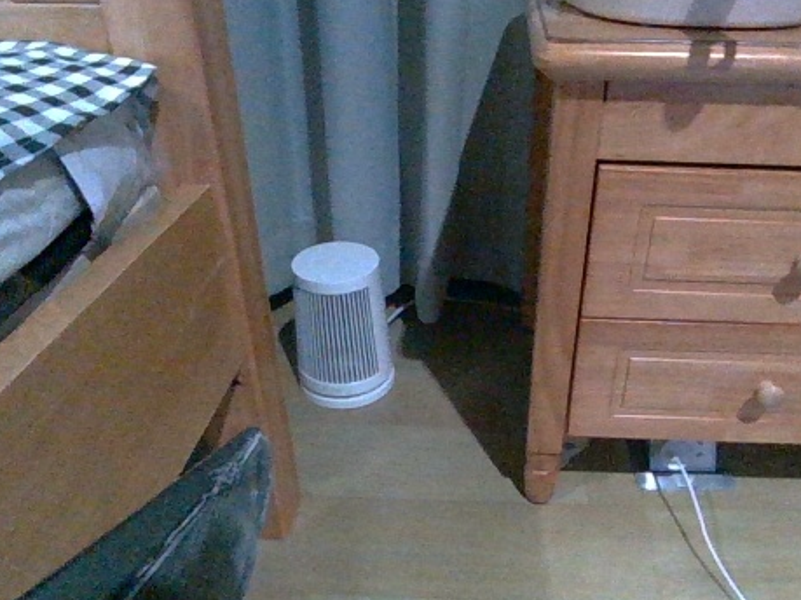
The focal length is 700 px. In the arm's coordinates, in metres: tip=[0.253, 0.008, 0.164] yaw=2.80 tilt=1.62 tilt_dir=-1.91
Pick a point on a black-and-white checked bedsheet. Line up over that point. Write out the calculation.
Black-and-white checked bedsheet: at (6, 102)
Going straight down, the gripper lands: below the image
Gap right in the image ≈ -0.265 m
Gap up in the image ≈ 0.300 m
Image right, in the arm's axes = (cos(yaw), sin(yaw)) = (cos(2.80), sin(2.80)) = (-0.942, 0.335)
Image up, in the arm's axes = (-sin(yaw), cos(yaw)) = (-0.335, -0.942)
Move = gap right × image right + gap up × image up = -0.265 × (-0.942, 0.335) + 0.300 × (-0.335, -0.942) = (0.149, -0.371) m
New position = tip + move = (0.253, 0.008) + (0.149, -0.371) = (0.402, -0.363) m
Length of the move = √(0.149² + (-0.371)²) = 0.400 m
Already lined up (within 0.02 m)? 0.400 ≥ 0.02, so no
